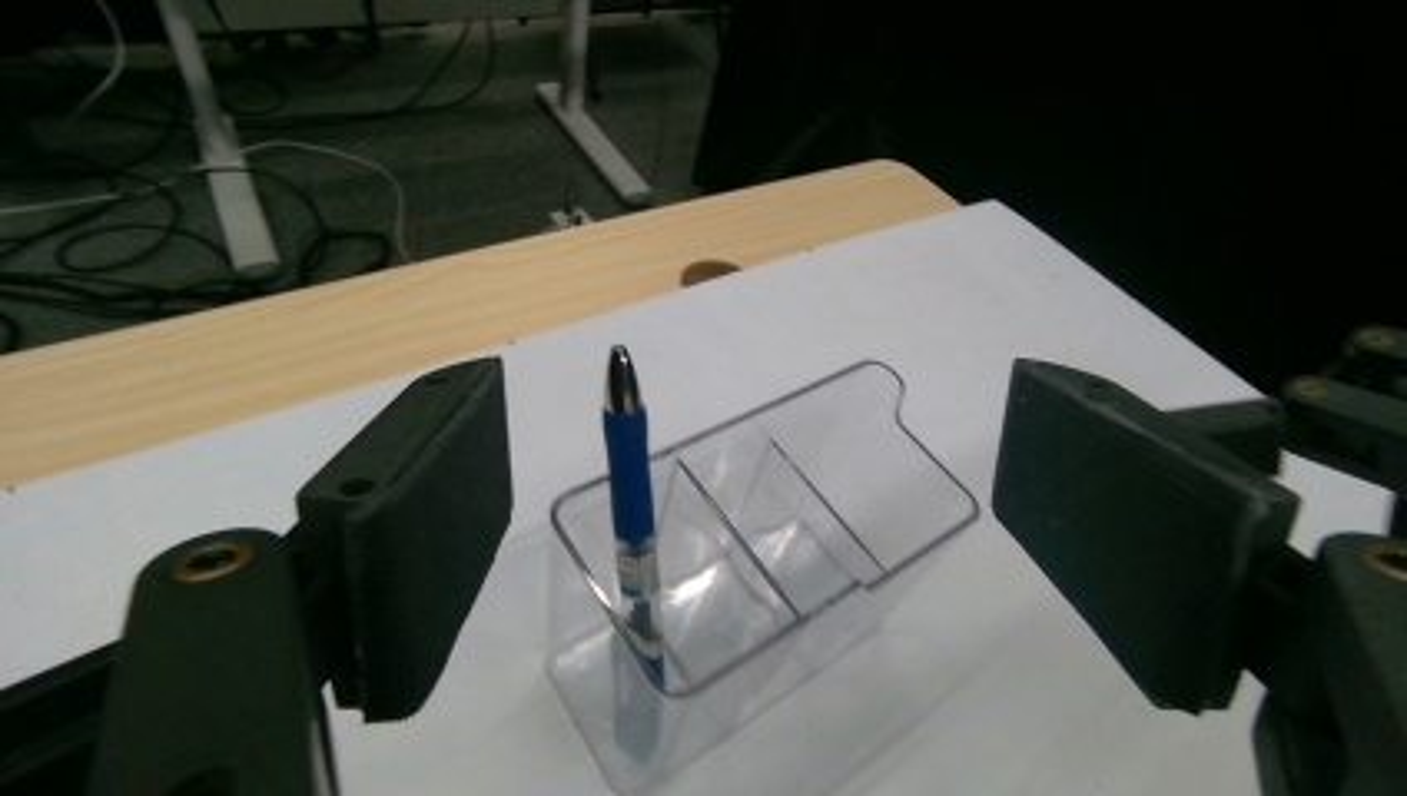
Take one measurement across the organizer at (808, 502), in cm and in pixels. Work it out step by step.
Actual size: about 15.4 cm
Edges: (548, 676), (924, 451)
Size in pixels = sqrt((924 - 548)^2 + (676 - 451)^2) = 438 px
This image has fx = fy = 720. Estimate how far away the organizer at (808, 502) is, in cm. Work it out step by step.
Distance = focal length * actual size / size in pixels = 720 * 15.4 / 438 = 25.3 cm
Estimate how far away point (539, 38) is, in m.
2.082
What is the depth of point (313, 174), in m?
1.492
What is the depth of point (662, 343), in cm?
38.1
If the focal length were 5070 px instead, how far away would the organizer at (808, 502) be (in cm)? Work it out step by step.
Distance = focal length * actual size / size in pixels = 5070 * 15.4 / 438 = 178.3 cm
